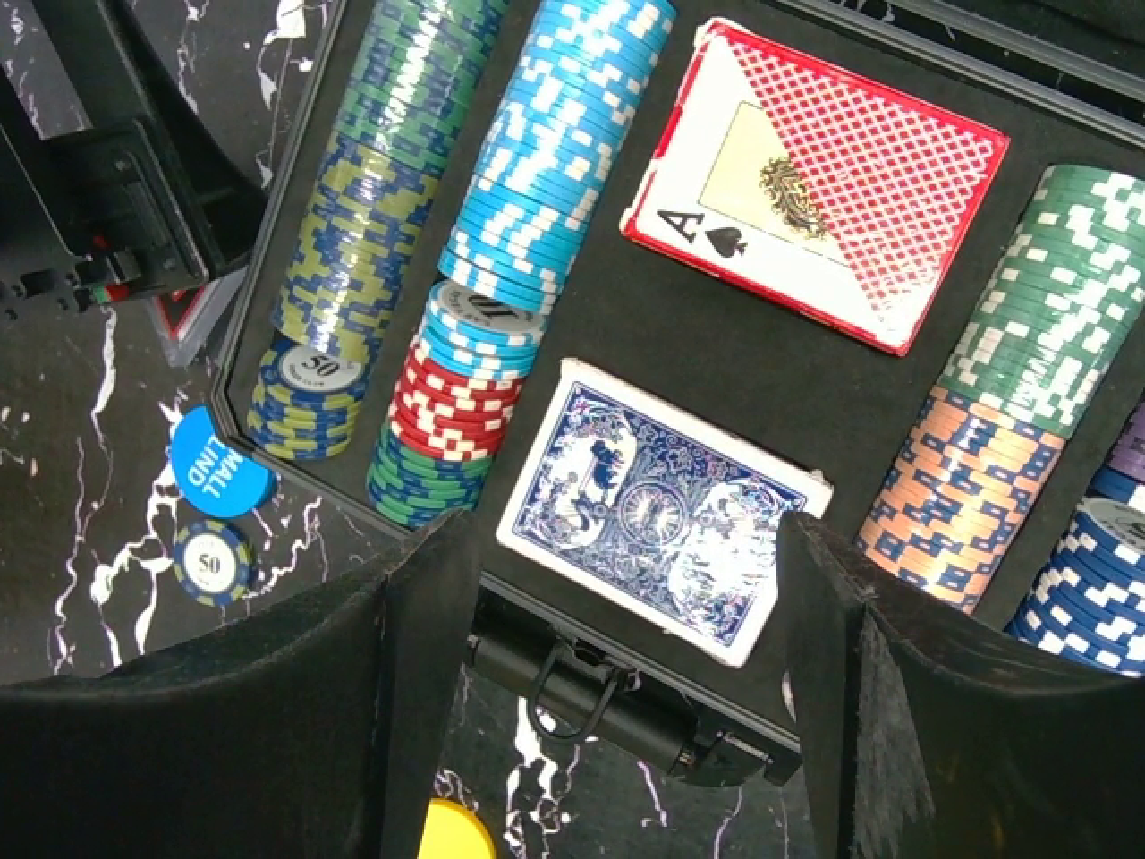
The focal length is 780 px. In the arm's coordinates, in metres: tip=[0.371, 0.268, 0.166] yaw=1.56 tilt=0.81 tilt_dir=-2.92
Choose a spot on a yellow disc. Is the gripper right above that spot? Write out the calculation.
Yellow disc: pixel (453, 818)
Spot straight below the gripper: (703, 468)
Error right in the picture ≈ -0.122 m
Error up in the picture ≈ -0.165 m
Picture right, in the arm's axes = (cos(yaw), sin(yaw)) = (cos(1.56), sin(1.56)) = (0.011, 1.000)
Picture up, in the arm's axes = (-sin(yaw), cos(yaw)) = (-1.000, 0.011)
Move = error right × picture right + error up × picture up = -0.122 × (0.011, 1.000) + (-0.165) × (-1.000, 0.011) = (0.164, -0.124) m
Goal = tip + move = (0.371, 0.268) + (0.164, -0.124) = (0.535, 0.144) m
Distance to move = √(0.164² + (-0.124)²) = 0.206 m
Lined up (within 0.02 m)? 0.206 ≥ 0.02, so no
